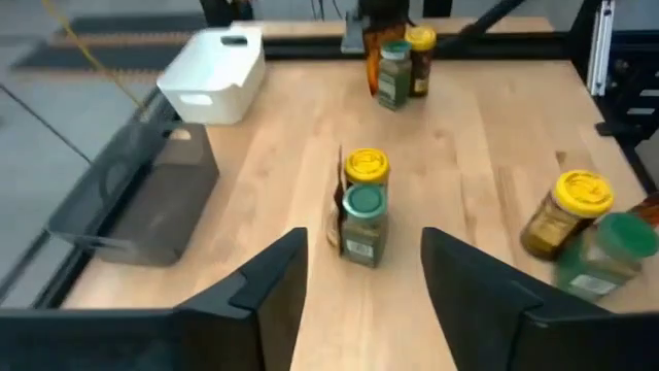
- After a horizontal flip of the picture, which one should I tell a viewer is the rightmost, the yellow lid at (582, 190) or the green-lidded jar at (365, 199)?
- The green-lidded jar.
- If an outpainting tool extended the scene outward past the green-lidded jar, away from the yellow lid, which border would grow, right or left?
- Left.
